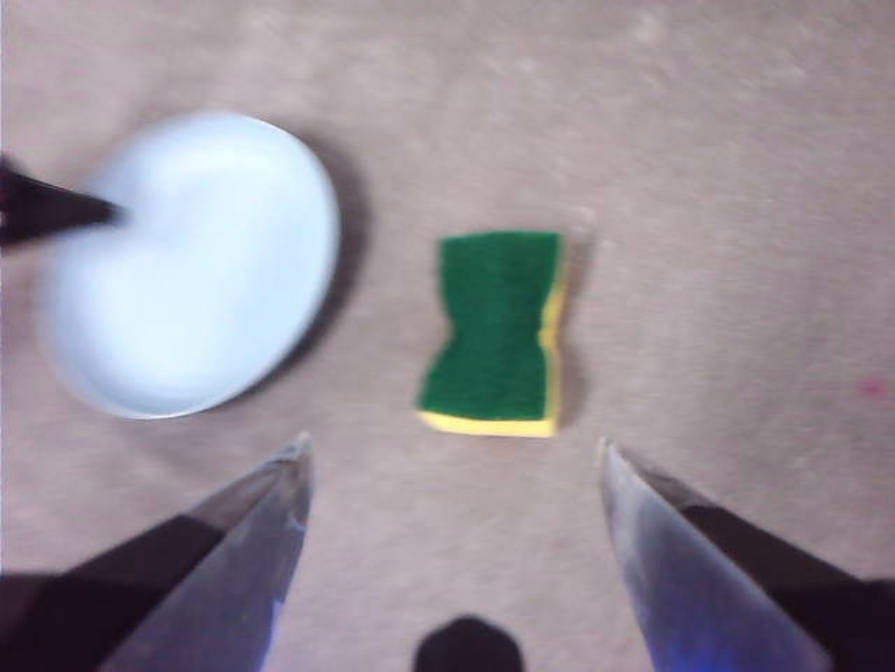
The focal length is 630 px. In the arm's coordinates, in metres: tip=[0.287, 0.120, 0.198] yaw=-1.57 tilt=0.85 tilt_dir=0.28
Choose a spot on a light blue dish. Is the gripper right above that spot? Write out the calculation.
Light blue dish: pixel (178, 304)
Going straight down, the gripper lands at: (569, 552)
Gap right in the picture ≈ -0.243 m
Gap up in the picture ≈ 0.156 m
Picture right, in the arm's axes = (cos(yaw), sin(yaw)) = (cos(-1.57), sin(-1.57)) = (0.001, -1.000)
Picture up, in the arm's axes = (-sin(yaw), cos(yaw)) = (1.000, 0.001)
Move = gap right × picture right + gap up × picture up = -0.243 × (0.001, -1.000) + 0.156 × (1.000, 0.001) = (0.156, 0.243) m
Goal = tip + move = (0.287, 0.120) + (0.156, 0.243) = (0.443, 0.363) m
Length of the move = √(0.156² + 0.243²) = 0.289 m
Lined up (within 0.02 m)? 0.289 ≥ 0.02, so no
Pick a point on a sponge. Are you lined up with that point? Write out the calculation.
Sponge: pixel (492, 381)
Going straight down, the gripper lands at: (569, 552)
Gap right in the picture ≈ -0.027 m
Gap up in the picture ≈ 0.074 m
Picture right, in the arm's axes = (cos(yaw), sin(yaw)) = (cos(-1.57), sin(-1.57)) = (0.001, -1.000)
Picture up, in the arm's axes = (-sin(yaw), cos(yaw)) = (1.000, 0.001)
Move = gap right × picture right + gap up × picture up = -0.027 × (0.001, -1.000) + 0.074 × (1.000, 0.001) = (0.074, 0.027) m
Goal = tip + move = (0.287, 0.120) + (0.074, 0.027) = (0.361, 0.147) m
Length of the move = √(0.074² + 0.027²) = 0.079 m
Lined up (within 0.02 m)? 0.079 ≥ 0.02, so no
